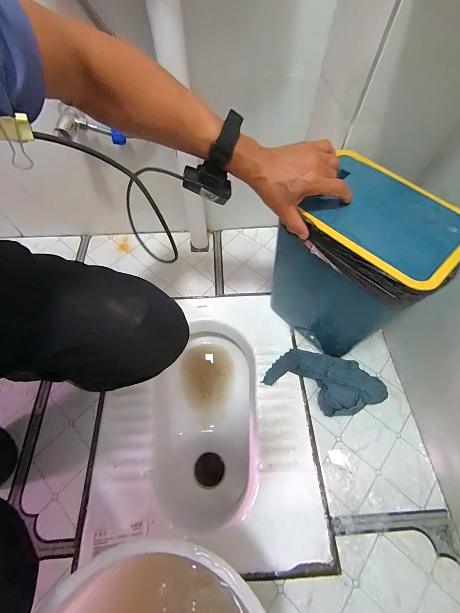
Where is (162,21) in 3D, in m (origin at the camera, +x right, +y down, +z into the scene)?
(-0.098, -0.414, 0.387)

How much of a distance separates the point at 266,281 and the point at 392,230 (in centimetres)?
38.8

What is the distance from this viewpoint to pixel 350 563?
45.0 centimetres

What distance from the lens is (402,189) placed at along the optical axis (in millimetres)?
410

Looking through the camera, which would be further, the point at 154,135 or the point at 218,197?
the point at 218,197

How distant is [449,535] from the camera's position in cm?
46.3

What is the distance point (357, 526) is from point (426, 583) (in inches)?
4.62

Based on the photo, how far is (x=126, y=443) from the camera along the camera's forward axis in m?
0.555

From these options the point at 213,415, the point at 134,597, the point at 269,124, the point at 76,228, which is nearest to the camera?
the point at 134,597

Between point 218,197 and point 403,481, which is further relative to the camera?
point 403,481

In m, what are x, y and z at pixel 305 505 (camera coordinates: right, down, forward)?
(0.141, 0.371, 0.499)

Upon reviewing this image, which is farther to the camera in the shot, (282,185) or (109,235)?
(109,235)

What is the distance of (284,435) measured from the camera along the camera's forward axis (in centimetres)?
55.9

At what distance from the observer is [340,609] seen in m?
0.420

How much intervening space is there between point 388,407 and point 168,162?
733 mm

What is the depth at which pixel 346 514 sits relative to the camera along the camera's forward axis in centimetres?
48.0

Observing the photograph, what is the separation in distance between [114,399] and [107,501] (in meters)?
0.184

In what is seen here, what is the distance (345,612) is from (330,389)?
340 millimetres

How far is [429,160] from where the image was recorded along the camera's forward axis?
47.8 centimetres

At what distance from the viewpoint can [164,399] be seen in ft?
1.905

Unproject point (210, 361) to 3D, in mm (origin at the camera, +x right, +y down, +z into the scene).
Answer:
(-54, 156, 755)

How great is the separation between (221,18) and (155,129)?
341mm

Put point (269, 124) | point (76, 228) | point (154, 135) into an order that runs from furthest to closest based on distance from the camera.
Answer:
point (76, 228) > point (269, 124) > point (154, 135)
